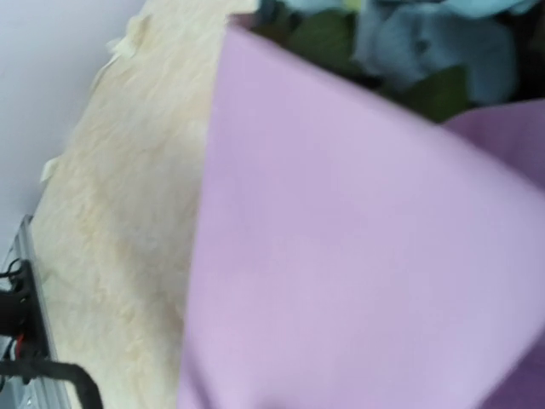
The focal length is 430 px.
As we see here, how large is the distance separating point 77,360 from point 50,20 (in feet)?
1.564

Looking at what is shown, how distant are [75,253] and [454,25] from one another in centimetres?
47.6

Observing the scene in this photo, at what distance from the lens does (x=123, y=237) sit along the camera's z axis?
41.7cm

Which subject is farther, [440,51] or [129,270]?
[129,270]

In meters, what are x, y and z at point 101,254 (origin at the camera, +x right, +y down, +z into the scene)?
(-0.177, 0.053, 0.443)

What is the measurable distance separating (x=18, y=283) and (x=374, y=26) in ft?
2.048

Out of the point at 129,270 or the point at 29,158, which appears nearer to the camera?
the point at 129,270

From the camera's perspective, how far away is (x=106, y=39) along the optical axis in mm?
631

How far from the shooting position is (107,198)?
47.1 centimetres

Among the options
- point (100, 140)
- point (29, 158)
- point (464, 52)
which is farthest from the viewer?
point (29, 158)

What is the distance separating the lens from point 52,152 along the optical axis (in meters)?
0.676

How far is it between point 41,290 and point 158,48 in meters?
0.356

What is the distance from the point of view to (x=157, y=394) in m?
0.311

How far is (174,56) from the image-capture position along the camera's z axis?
0.465m

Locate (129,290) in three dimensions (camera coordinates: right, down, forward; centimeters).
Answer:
(-12.7, 7.8, 38.1)

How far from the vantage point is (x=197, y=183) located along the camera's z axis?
0.355 m

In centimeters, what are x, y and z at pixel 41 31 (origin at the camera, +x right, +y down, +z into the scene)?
(-33.6, -25.7, 57.3)

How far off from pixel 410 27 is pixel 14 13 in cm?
61.0

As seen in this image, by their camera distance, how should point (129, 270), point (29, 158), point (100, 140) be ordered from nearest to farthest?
point (129, 270) → point (100, 140) → point (29, 158)

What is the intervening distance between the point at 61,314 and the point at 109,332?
0.129 m

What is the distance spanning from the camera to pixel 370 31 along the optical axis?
14.8cm

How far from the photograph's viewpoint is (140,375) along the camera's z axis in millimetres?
332
